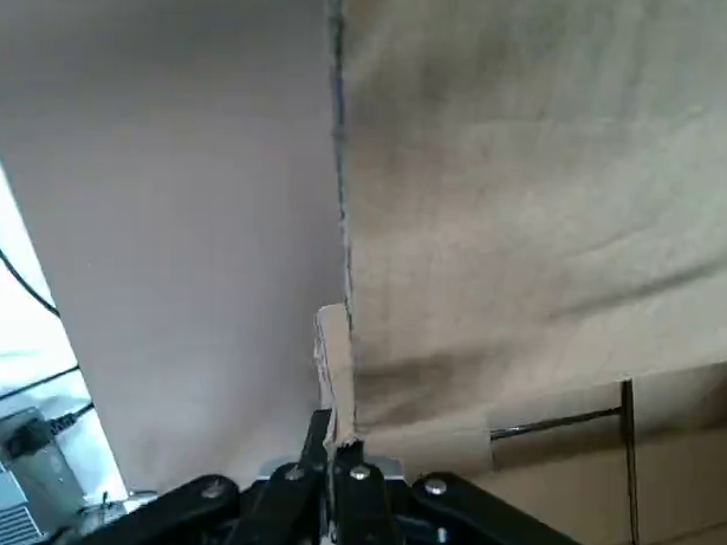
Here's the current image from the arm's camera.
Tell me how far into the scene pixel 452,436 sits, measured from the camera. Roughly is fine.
about 23 cm
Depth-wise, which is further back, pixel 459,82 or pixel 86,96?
pixel 86,96
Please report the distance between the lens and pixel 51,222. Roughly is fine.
about 43 cm
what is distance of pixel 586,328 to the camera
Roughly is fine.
about 15 cm
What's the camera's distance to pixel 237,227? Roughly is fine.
about 41 cm
